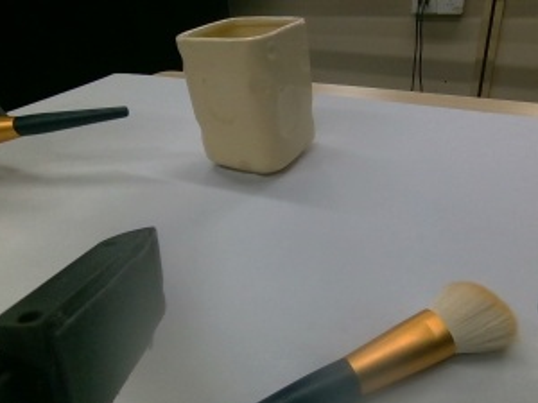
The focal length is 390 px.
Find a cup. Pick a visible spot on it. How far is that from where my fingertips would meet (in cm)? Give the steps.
Where the fingertips would meet: pixel (345, 237), depth ~ 11.2 cm
Cup: pixel (244, 58), depth ~ 26.5 cm
Forward = object depth - fingertip depth = 26.5 - 11.2 = 15.3 cm
Right of the fingertips ~ -5.7 cm
Down from the fingertips ~ -11.3 cm
Total distance = sqrt(forward**2 + right**2 + down**2) = sqrt(15.3**2 + (-5.7)**2 + (-11.3)**2) = 19.9 cm
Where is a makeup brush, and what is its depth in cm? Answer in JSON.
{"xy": [467, 323], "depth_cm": 17.0}
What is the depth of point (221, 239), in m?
0.261
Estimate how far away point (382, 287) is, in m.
0.215
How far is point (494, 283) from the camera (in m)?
0.209
